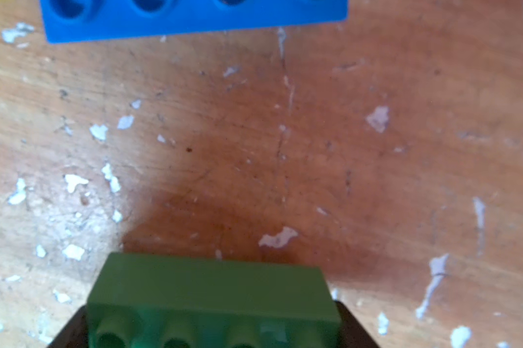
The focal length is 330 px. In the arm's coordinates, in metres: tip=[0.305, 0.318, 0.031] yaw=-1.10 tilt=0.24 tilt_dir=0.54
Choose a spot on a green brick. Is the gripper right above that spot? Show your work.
Green brick: at (200, 329)
Where the gripper would land: (215, 322)
Gap right in the picture ≈ -0.004 m
Gap up in the picture ≈ 0.010 m, after correcting for the viewing angle (in raw pixels, the point is below the landing spot)
Picture right, in the arm's axes = (cos(yaw), sin(yaw)) = (cos(-1.10), sin(-1.10)) = (0.454, -0.891)
Picture up, in the arm's axes = (-sin(yaw), cos(yaw)) = (0.891, 0.454)
Move = gap right × picture right + gap up × picture up = -0.004 × (0.454, -0.891) + 0.010 × (0.891, 0.454) = (0.007, 0.008) m
New position = tip + move = (0.305, 0.318) + (0.007, 0.008) = (0.312, 0.326) m
Length of the move = √(0.007² + 0.008²) = 0.011 m
Lined up (within 0.02 m)? 0.011 < 0.02, so yes
